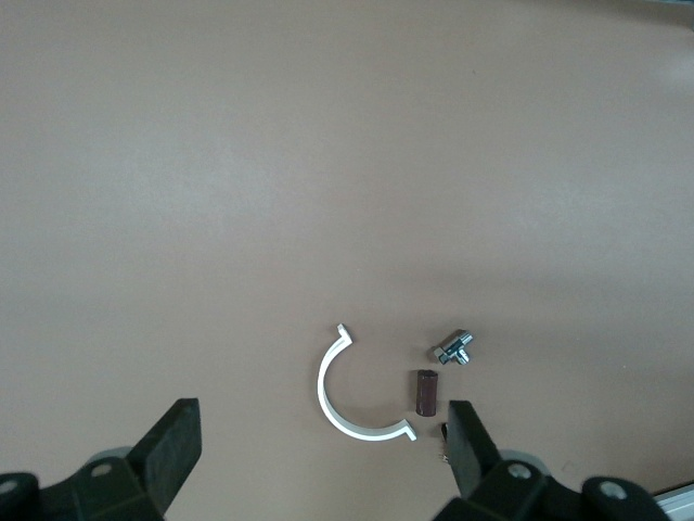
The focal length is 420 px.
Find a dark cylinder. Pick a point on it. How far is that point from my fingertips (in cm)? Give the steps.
Where the fingertips would meet: pixel (324, 424), depth ≈ 16.4 cm
Dark cylinder: pixel (427, 379), depth ≈ 60.4 cm
Forward = object depth − fingertip depth = 60.4 − 16.4 = 44.0 cm
Right of the fingertips ≈ 12.2 cm
Down from the fingertips ≈ 10.2 cm
Distance = √(forward² + right² + down²) = √(44.0² + 12.2² + 10.2²) = 46.8 cm
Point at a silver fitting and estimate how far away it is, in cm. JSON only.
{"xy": [451, 350], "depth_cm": 60.4}
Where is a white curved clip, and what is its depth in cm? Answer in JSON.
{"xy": [370, 434], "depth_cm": 61.7}
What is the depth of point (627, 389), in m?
0.632
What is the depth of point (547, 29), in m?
0.581
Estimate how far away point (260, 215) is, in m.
0.598
